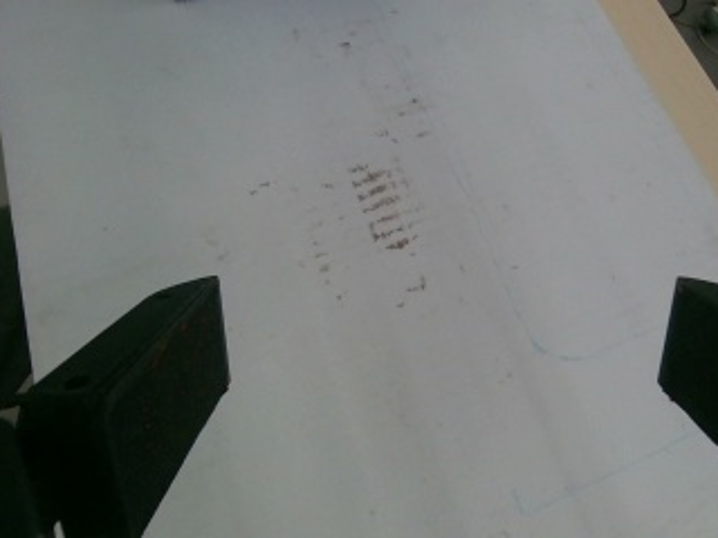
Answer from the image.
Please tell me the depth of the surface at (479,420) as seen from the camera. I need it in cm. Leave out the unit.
31
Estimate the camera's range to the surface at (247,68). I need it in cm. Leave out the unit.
39
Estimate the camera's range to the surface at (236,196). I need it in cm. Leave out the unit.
35
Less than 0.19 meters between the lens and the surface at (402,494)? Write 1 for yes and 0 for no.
0
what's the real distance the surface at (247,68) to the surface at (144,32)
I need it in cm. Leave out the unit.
9
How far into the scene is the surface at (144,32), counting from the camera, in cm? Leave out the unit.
40
